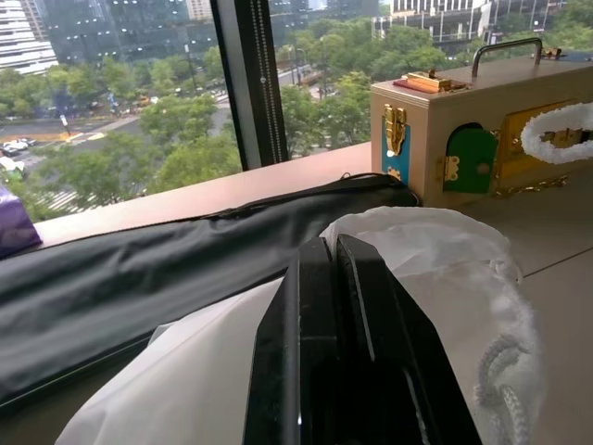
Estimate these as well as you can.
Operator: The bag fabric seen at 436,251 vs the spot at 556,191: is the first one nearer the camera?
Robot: yes
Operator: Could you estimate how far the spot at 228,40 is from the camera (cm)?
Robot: I'd estimate 81.3 cm.
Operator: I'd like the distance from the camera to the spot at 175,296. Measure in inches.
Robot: The depth is 11.0 in.
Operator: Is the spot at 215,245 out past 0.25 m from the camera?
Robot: yes
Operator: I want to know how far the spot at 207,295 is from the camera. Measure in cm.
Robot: Roughly 27.9 cm from the viewpoint.
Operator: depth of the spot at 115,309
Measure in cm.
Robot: I'd say 26.7 cm.
